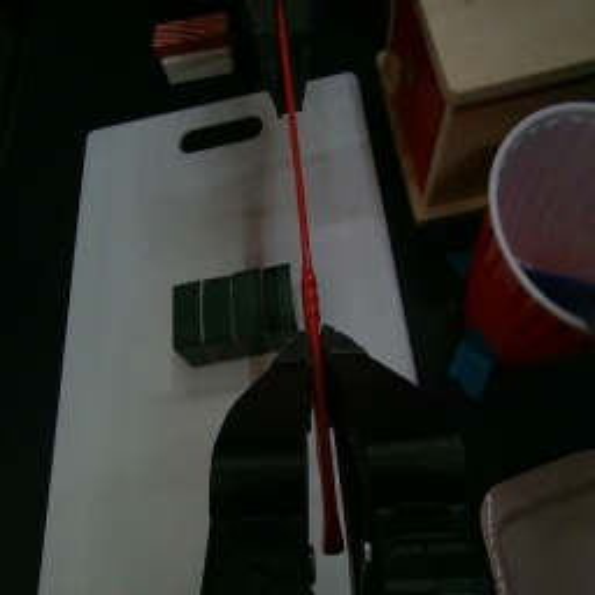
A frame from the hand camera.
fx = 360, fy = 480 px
Along the camera's viewing axis, the point at (289, 307) is 23.3 cm out.
The point at (512, 552) is at a depth of 20.6 cm.
The z-distance from the camera to the point at (17, 189) is 33.4 cm.
The picture puts the point at (524, 565) at a depth of 20.4 cm.
The distance from the camera to the point at (479, 500) comes out to 21.7 cm.
The point at (370, 142) has a depth from the camera of 30.6 cm.
